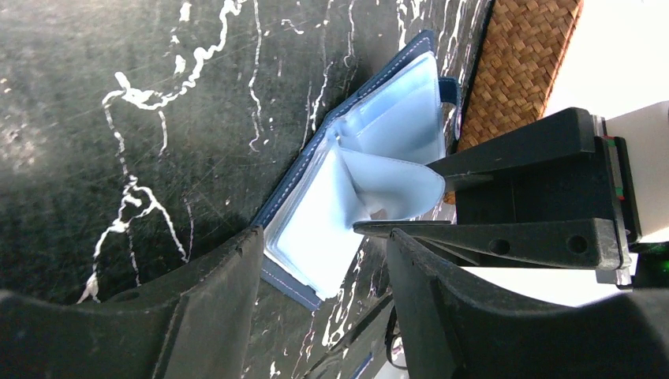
to get centred horizontally in the frame, the woven tray located at 532,24 needs to go left.
The side of the image the woven tray located at 532,24 must move toward to reach the blue wallet is the left.
The blue wallet is the target; the vertical direction the woven tray located at 532,24 needs to travel in the image is down.
